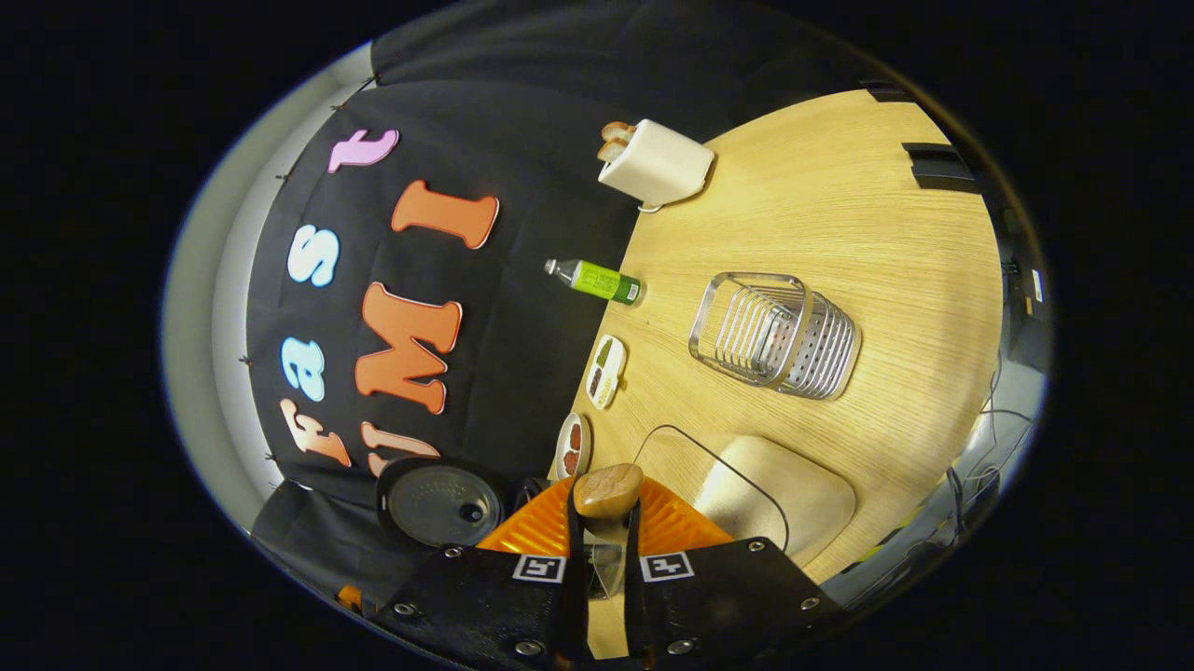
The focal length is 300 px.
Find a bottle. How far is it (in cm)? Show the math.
Location: (586, 278)
Endpoints: (545, 264), (640, 293)
Apparent span = √((640 - 545)² + (293 - 264)²) = 99 px
Physical span ≈ 17.6 cm
Distance from the camera = focal length · physical span / apparent span = 300 · 17.6 / 99 = 53.3 cm
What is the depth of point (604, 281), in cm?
50.5
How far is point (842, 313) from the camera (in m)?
0.141
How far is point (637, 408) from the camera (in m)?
0.441
